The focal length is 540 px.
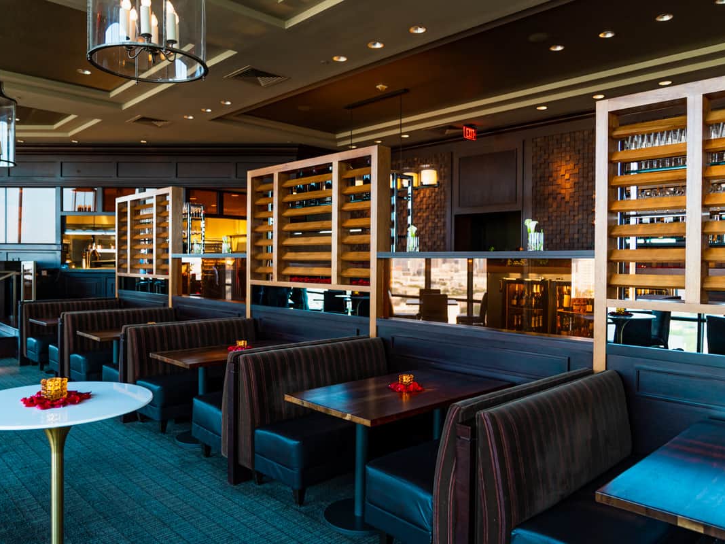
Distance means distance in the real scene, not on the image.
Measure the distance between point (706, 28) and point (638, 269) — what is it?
3.46 meters

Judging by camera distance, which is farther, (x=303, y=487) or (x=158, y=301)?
(x=158, y=301)

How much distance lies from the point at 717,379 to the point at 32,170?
1094cm

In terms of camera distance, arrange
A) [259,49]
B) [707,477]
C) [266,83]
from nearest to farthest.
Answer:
[707,477] → [259,49] → [266,83]

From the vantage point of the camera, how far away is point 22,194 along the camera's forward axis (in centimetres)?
1005

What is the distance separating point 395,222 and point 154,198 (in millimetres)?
3770

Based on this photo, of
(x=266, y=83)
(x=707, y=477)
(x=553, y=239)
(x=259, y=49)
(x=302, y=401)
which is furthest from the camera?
(x=553, y=239)

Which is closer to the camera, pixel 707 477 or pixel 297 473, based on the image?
pixel 707 477

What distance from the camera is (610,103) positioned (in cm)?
288

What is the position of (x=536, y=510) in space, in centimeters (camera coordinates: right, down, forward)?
(66, 91, 205)

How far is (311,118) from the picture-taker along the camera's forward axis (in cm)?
844

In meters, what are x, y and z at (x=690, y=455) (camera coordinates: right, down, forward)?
(1.21, 0.67, 1.97)

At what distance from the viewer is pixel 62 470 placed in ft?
7.86

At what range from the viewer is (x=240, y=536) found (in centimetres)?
271

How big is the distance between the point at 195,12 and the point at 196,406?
2.55 m

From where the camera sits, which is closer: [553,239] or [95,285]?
[553,239]

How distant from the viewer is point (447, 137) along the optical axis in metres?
8.74

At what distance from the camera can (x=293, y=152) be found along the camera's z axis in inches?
372

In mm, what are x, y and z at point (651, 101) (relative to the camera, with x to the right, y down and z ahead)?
(1468, -865, 2723)

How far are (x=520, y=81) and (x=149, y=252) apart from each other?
5.26 metres

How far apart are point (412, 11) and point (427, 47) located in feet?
2.63

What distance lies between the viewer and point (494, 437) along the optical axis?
194cm

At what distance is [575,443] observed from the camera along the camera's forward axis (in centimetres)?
227
